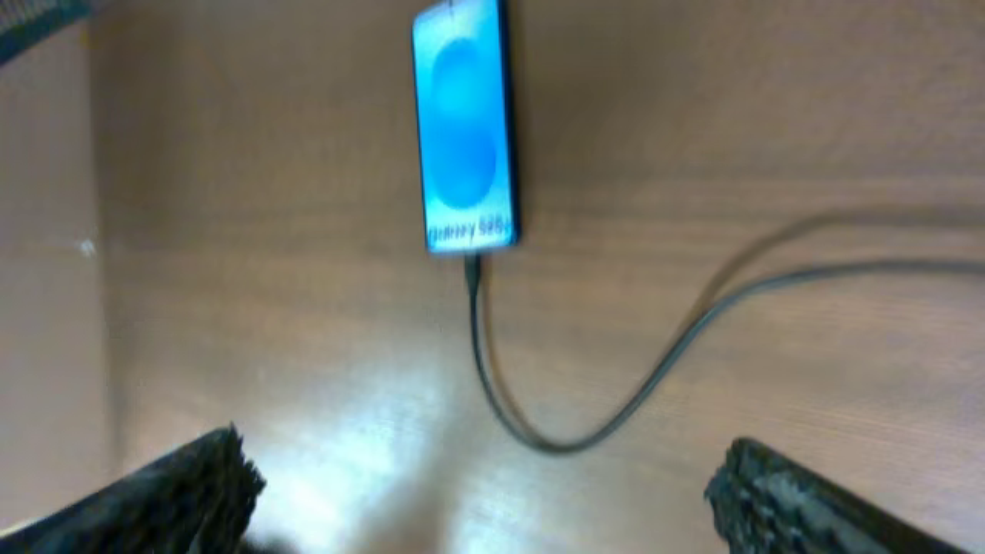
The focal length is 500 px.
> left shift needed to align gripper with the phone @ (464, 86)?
Yes
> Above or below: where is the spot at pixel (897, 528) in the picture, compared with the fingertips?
Below
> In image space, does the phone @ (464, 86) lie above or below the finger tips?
Above
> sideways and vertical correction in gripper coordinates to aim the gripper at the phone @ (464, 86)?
Left 0.7 inches; up 1.9 inches
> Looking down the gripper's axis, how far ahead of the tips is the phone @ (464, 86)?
Around 10.4 inches
